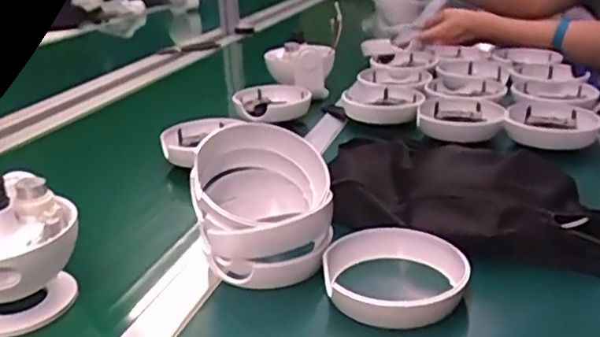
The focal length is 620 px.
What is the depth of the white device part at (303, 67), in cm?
102.8
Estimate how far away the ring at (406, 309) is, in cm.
50.9
